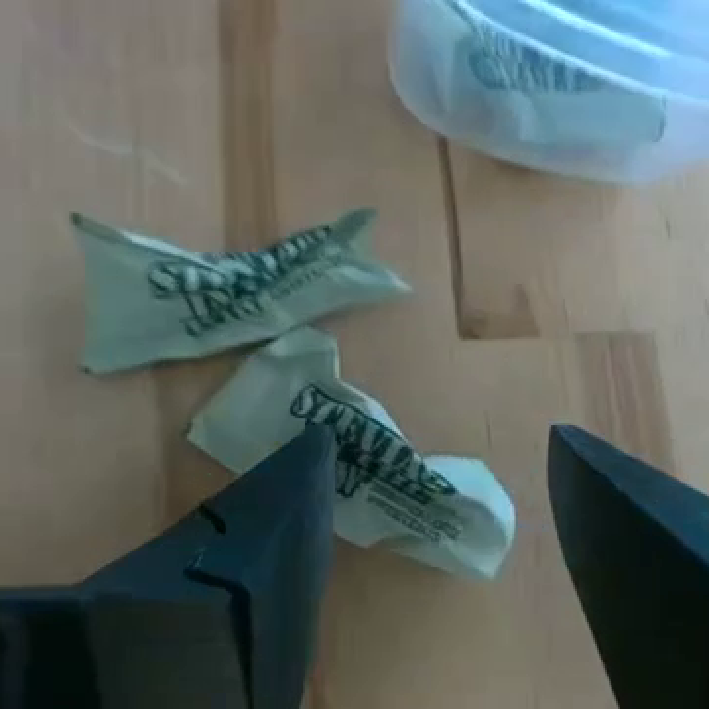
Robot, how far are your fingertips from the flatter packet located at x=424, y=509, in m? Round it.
Around 0.01 m, I'd say.
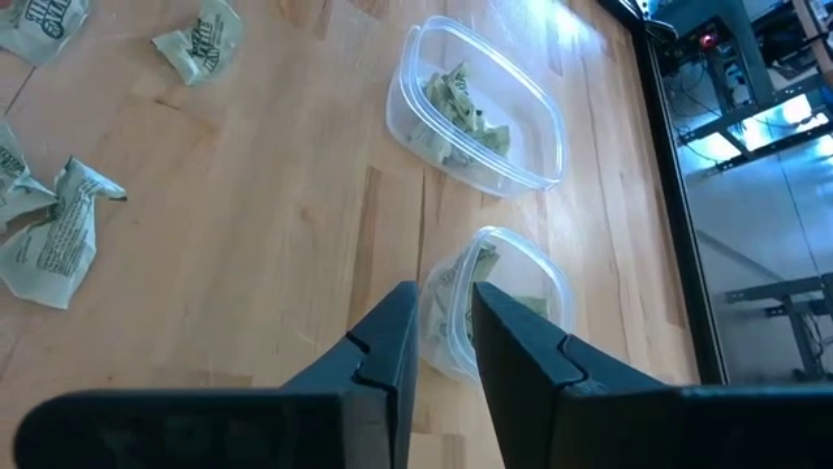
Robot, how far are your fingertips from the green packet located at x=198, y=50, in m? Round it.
Around 0.21 m, I'd say.
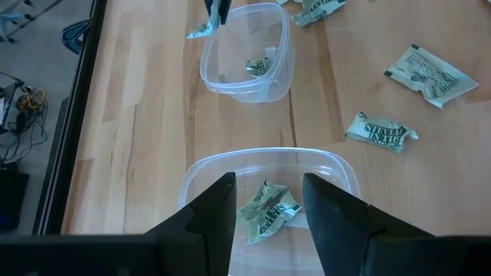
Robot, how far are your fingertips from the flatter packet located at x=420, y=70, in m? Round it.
Around 0.17 m, I'd say.
